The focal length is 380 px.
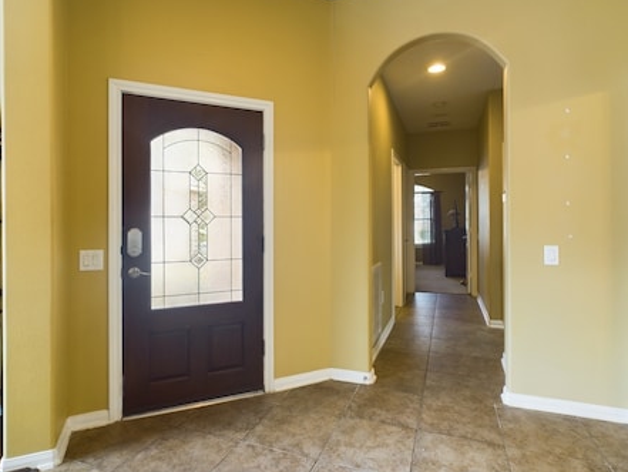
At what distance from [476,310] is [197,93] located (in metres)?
4.73

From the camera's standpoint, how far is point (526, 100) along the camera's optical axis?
252 cm

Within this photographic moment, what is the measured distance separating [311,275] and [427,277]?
6431 millimetres

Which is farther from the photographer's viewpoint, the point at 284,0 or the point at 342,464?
the point at 284,0

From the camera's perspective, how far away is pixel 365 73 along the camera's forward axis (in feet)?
9.48

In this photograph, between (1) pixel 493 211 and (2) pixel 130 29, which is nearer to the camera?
(2) pixel 130 29

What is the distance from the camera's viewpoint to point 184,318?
2602mm

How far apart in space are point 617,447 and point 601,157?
1.67 meters

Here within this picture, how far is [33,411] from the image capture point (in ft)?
6.44

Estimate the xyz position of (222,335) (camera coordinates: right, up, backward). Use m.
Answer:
(-0.64, -0.69, -2.73)

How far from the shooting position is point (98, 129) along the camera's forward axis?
7.52 ft

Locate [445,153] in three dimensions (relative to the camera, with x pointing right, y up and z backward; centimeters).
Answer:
(227, 145, -655)

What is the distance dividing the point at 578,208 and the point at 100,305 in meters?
3.06

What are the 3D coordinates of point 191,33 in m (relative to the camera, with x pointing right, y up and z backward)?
(-0.83, 1.38, -2.50)

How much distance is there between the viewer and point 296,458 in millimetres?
2110

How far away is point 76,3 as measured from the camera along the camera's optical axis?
7.27 feet

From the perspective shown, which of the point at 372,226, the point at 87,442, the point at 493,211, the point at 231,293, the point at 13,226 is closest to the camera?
the point at 13,226

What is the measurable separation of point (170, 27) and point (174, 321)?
1.95 metres

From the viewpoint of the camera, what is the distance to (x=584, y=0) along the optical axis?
236 cm

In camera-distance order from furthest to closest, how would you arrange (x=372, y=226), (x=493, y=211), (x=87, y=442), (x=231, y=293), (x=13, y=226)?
(x=493, y=211), (x=372, y=226), (x=231, y=293), (x=87, y=442), (x=13, y=226)

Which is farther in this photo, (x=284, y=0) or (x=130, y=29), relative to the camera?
(x=284, y=0)

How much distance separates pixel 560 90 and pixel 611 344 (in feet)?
5.37

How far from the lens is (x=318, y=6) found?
2.90 m
